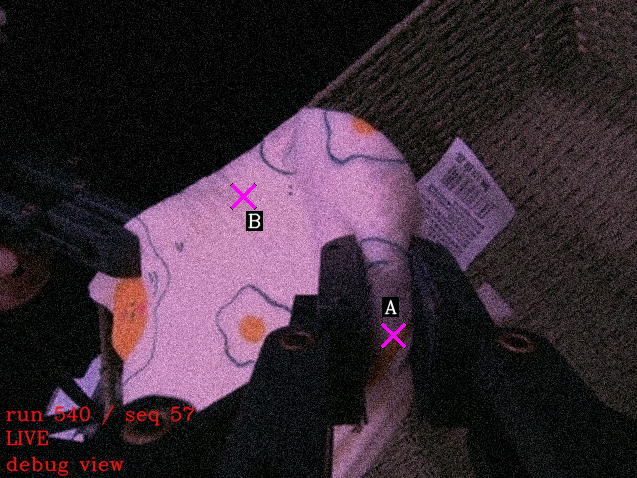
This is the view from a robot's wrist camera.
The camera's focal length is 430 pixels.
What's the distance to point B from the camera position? 17.6 centimeters
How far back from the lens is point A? 8.9 centimeters
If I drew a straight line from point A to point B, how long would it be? 10.5 centimeters
